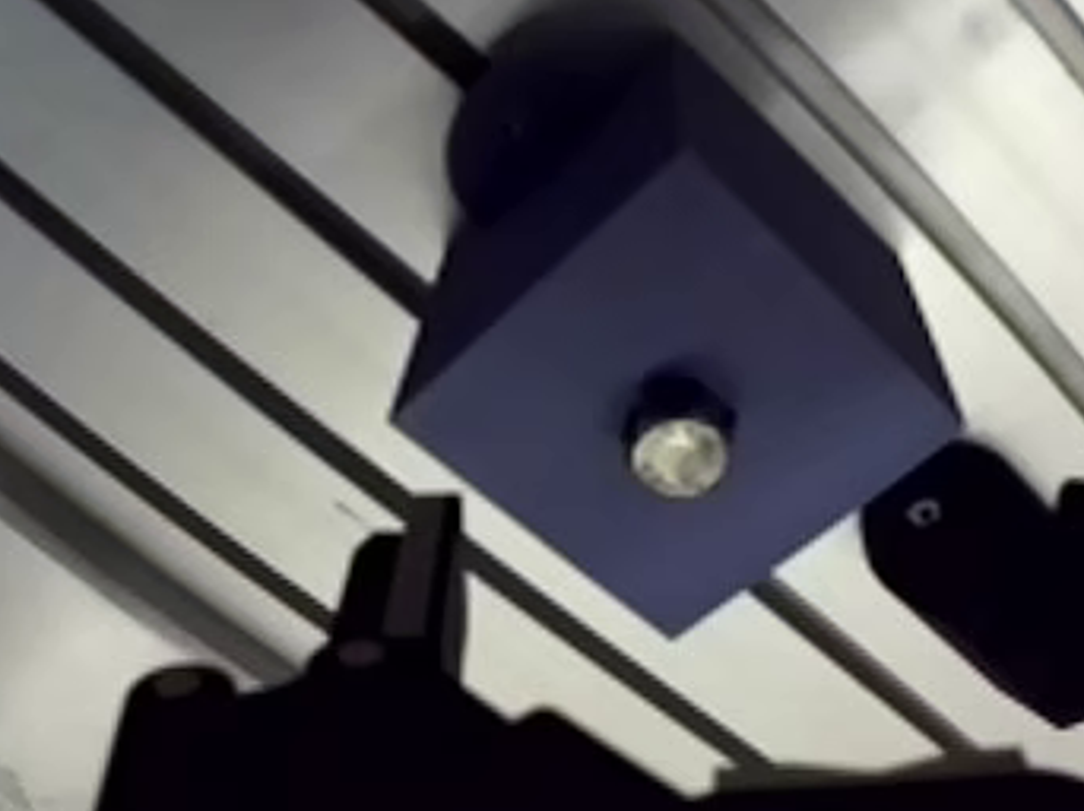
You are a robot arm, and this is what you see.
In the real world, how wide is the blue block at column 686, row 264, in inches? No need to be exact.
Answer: 4in
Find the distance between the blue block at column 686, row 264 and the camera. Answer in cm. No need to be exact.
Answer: 20cm
